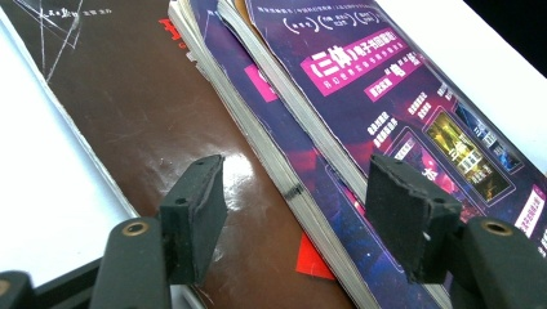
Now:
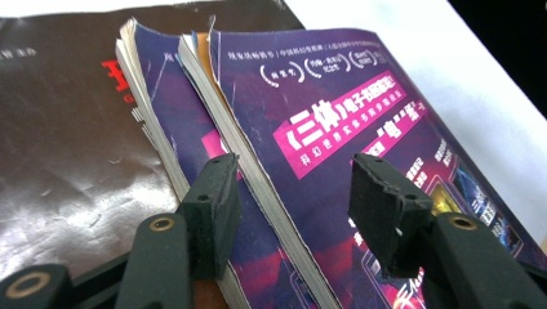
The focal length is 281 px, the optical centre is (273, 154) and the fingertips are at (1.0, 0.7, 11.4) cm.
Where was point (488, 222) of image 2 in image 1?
[489, 144]
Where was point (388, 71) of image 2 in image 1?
[389, 28]
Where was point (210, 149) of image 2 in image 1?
[251, 77]
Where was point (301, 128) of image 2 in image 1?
[321, 63]
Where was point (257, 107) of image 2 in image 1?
[285, 45]
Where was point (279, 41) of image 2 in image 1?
[295, 2]
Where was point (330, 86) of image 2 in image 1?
[341, 36]
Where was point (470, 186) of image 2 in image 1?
[471, 117]
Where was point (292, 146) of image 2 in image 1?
[316, 74]
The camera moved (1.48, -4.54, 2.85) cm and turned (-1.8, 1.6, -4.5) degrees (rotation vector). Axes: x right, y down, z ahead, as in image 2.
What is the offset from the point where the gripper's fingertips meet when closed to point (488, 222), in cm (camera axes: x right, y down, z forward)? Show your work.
In image 1: (489, 144)
Lens distortion: small
Corrected for the turn = (489, 144) rotated by (1.8, -1.6, 4.5) degrees = (477, 152)
Parallax in y = 152 - 222 = -70 px
Pixels from centre = 152 - 154 = -2 px
Depth = (focal length × move down - pixels from centre × move ahead) / parallax = (281 × (-4.54) - (-2) × 2.85) / (-70) = (-1275.74 - (-5.7)) / (-70) = -1270.04 / (-70) = 18.1 cm
Right of the camera ≈ 14.0 cm
Down from the camera ≈ 4.4 cm
Offset = (right, down, depth) - fingertips = (14.0, 4.4, 18.1) - (1.0, 0.7, 11.4) = (13.0, 3.7, 6.7) cm
Would closing now pinch that exact spot? no
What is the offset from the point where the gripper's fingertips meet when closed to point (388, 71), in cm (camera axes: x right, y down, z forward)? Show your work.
In image 1: (389, 28)
Lens distortion: small
Corrected for the turn = (389, 28) rotated by (1.8, -1.6, 4.5) degrees = (391, 28)
Parallax in y = 28 - 71 = -43 px
Pixels from centre = 28 - 154 = -126 px
Depth = (focal length × move down - pixels from centre × move ahead) / parallax = (281 × (-4.54) - (-126) × 2.85) / (-43) = (-1275.74 - (-359.1)) / (-43) = -916.64 / (-43) = 21.3 cm
Right of the camera ≈ 8.9 cm
Down from the camera ≈ -6.4 cm
Offset = (right, down, depth) - fingertips = (8.9, -6.4, 21.3) - (1.0, 0.7, 11.4) = (7.9, -7.1, 9.9) cm
Would closing now pinch that exact spot? no
